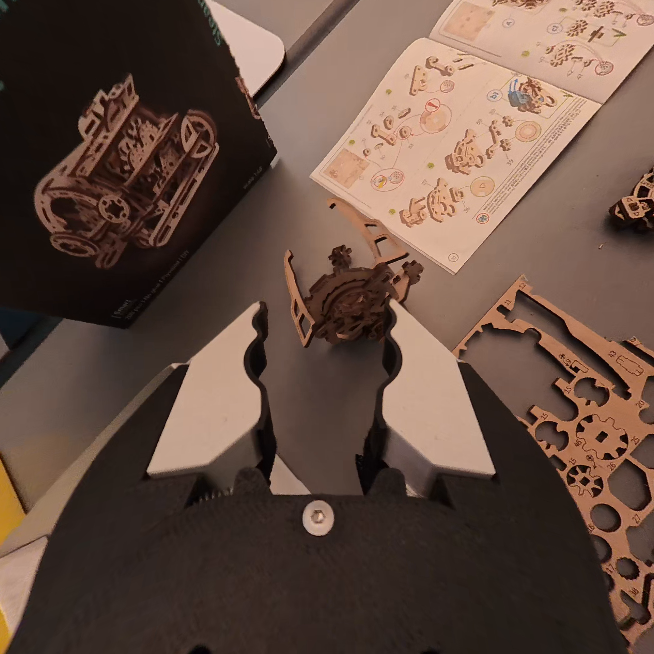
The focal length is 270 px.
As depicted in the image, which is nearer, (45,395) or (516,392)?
(516,392)

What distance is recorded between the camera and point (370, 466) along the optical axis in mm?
175

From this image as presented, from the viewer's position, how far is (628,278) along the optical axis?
6.44 inches

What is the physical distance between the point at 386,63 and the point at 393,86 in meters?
0.035

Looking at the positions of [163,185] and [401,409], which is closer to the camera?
[401,409]

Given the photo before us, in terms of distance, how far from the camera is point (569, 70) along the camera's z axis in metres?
0.192

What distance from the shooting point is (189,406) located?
7.7 centimetres

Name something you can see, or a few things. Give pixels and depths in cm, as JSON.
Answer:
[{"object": "open instruction booklet", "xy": [460, 141], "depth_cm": 19.9}, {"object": "wooden parts sheet", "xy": [576, 427], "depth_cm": 15.3}, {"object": "black kit box", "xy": [106, 159], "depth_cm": 14.9}, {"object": "grey table", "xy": [308, 396], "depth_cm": 19.2}, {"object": "part-built wooden gear assembly", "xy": [341, 313], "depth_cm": 13.7}]

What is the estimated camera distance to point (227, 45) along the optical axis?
0.518 ft

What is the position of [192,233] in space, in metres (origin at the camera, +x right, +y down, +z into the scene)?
(-0.108, -0.075, 0.220)

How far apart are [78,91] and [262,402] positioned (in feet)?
0.548

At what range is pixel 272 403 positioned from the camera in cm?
19.7

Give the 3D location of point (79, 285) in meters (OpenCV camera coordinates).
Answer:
(-0.164, -0.027, 0.182)

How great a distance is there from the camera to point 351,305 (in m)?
0.141

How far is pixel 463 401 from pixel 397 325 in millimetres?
41

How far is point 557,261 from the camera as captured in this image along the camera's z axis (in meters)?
0.174

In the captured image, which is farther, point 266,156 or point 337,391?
point 266,156

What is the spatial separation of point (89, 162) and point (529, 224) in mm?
262
